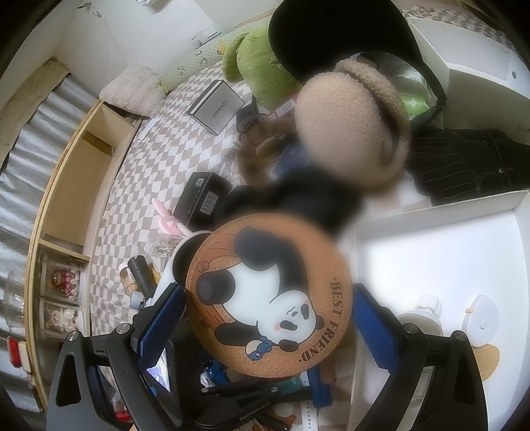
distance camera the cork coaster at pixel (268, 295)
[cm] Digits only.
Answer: 10
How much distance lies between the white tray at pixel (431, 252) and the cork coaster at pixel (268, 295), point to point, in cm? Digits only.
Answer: 21
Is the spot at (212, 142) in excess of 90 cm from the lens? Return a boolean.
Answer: False
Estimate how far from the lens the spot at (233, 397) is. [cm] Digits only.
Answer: 13
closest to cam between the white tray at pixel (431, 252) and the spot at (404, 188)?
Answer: white tray at pixel (431, 252)
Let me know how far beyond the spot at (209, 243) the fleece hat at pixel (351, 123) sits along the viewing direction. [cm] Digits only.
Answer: 6
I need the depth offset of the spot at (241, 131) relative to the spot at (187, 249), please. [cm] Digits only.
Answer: 9
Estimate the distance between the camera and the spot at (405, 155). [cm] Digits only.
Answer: 21
